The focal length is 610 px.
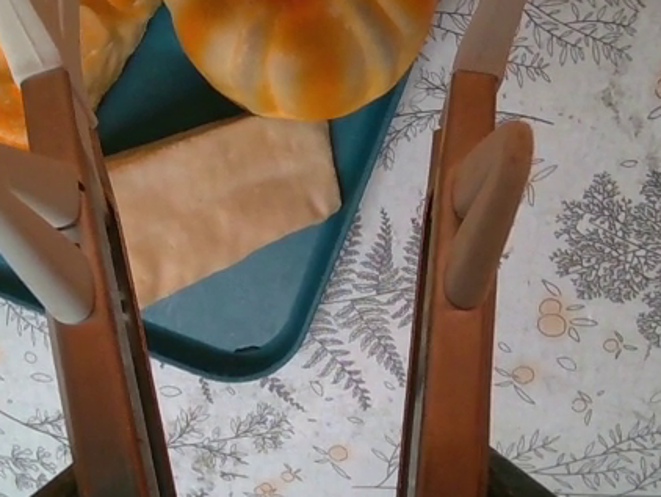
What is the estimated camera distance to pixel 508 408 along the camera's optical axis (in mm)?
263

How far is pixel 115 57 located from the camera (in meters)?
0.22

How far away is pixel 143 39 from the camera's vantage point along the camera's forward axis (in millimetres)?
235

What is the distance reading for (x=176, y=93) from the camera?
239mm

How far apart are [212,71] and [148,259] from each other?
0.201ft

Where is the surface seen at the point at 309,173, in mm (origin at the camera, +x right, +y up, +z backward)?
(-8, 28, -231)

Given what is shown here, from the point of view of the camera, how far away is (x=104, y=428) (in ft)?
0.23

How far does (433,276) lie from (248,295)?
0.608 ft

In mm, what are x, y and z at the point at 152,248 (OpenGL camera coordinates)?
(-57, 0, -190)

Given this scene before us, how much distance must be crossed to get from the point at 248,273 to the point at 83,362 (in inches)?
7.21

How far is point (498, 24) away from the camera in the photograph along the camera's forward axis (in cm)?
9.5

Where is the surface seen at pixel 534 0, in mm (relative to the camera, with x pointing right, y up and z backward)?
(72, 88, -227)

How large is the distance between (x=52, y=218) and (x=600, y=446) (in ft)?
0.83

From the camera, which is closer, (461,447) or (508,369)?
(461,447)

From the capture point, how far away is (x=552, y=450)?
0.27m

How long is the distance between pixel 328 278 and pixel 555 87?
110 mm

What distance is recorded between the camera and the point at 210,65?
0.597 ft

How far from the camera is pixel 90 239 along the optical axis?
0.08 m

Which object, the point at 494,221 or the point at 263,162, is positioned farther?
the point at 263,162

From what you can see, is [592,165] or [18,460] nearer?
[592,165]

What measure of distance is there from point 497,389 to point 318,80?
0.15 metres

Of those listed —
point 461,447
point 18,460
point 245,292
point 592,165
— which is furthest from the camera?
point 18,460

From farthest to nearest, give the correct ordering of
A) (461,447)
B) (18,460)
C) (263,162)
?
(18,460) > (263,162) > (461,447)
